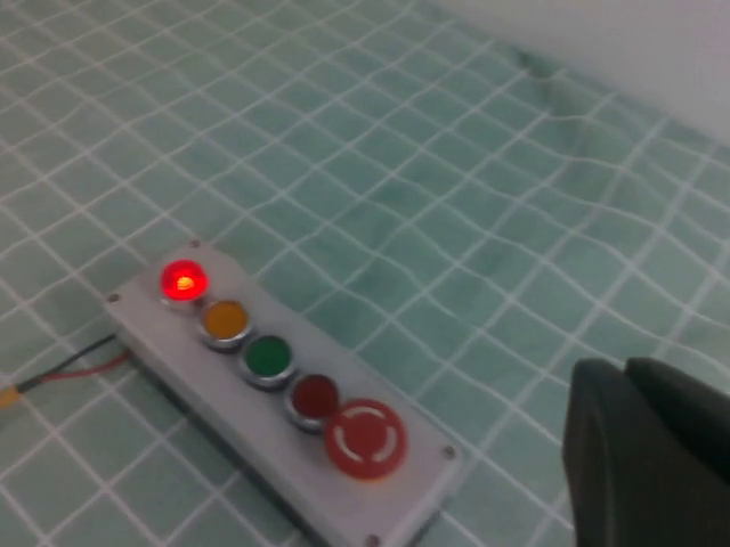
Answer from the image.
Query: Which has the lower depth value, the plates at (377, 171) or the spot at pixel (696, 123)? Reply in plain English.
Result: This photo doesn't show any plates.
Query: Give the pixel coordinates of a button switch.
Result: (184, 280)
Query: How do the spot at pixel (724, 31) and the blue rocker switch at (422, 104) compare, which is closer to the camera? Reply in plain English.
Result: No blue rocker switch in view, so I can't say.
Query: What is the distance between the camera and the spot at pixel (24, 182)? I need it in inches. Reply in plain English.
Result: Depth: 21 inches.
